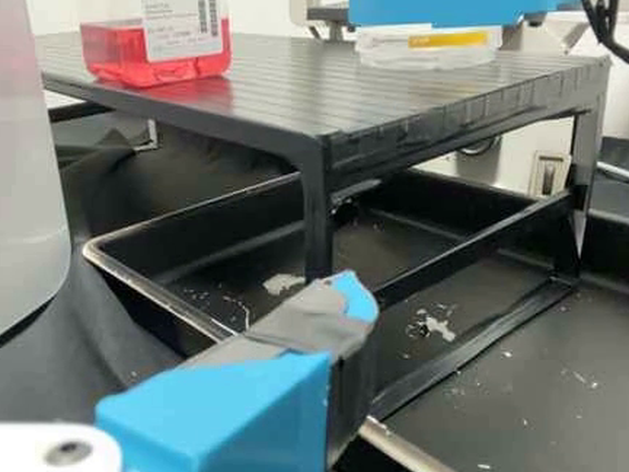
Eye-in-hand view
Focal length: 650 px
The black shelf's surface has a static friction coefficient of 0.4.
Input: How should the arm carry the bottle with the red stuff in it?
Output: Upright, slowly, with a gentle grip.
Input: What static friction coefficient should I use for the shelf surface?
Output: Use 0.4 for the shelf surface.
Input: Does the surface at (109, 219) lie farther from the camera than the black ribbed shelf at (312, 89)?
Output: yes
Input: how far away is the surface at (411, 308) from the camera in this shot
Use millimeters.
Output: 421 mm
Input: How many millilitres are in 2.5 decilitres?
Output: 2.5 decilitres is 250 millilitres.
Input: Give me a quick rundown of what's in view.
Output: A black ribbed shelf stands in a black tray, with a clear bottle of red liquid and a round clear container on top. Blue gripper parts show at the top and bottom of the frame, the lower one wrapped in grey tape. The tray has white flakes scattered in it, and there's a translucent white container at the left edge.
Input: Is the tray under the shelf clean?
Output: No, there's white debris in it.
